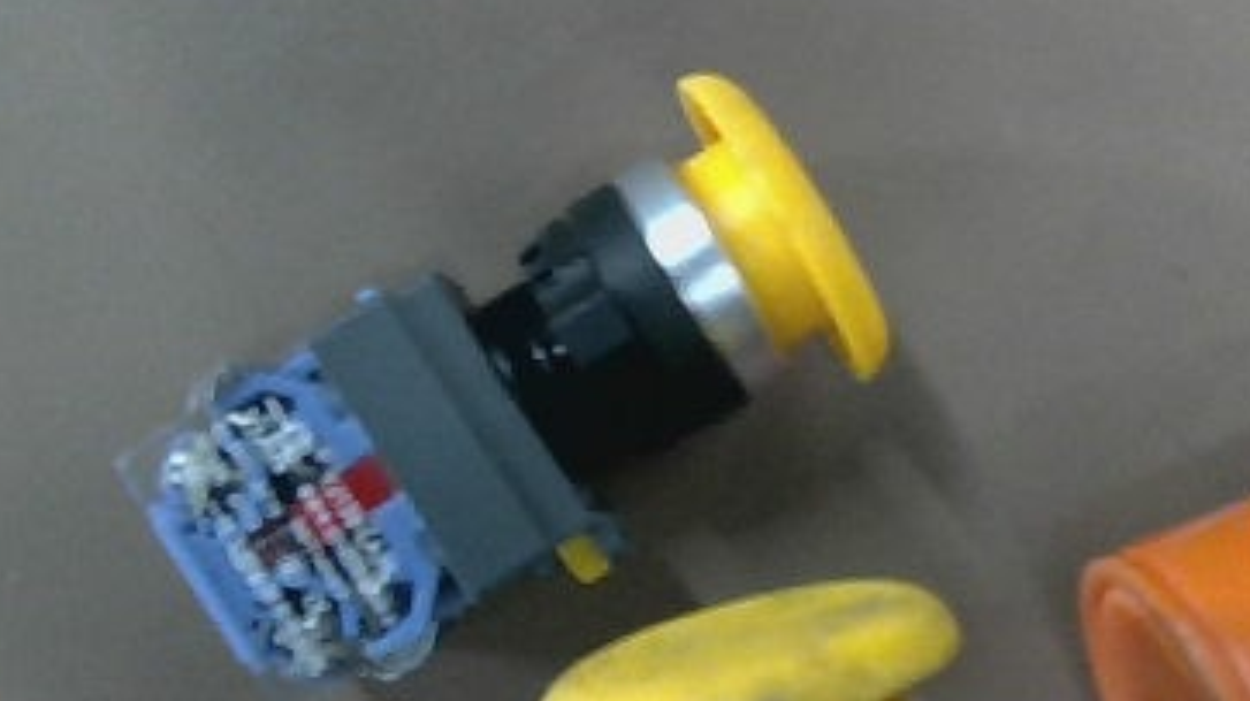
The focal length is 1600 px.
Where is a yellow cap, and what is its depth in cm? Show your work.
Pixel: (775, 226)
Endpoints: (690, 78), (860, 379)
Apparent size = √((860 - 690)² + (379 - 78)²) = 346 px
True size ≈ 3.7 cm
Distance = focal length · true size / apparent size = 1600 · 3.7 / 346 = 17.1 cm
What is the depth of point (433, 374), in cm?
16.3
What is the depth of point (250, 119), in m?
0.191
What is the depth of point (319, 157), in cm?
19.2
